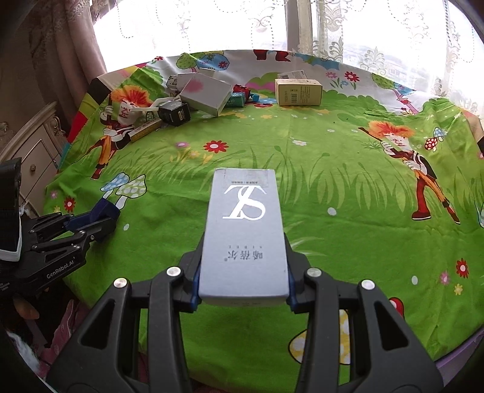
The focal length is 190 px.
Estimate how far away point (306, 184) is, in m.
0.206
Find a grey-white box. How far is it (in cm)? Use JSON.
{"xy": [244, 261], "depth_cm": 8.4}
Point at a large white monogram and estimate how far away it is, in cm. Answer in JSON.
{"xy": [244, 198], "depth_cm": 10.9}
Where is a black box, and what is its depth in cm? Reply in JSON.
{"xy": [174, 112], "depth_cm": 32.6}
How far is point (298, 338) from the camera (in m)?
0.103
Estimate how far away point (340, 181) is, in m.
0.205
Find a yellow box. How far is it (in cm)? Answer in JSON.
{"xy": [291, 92], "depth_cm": 34.6}
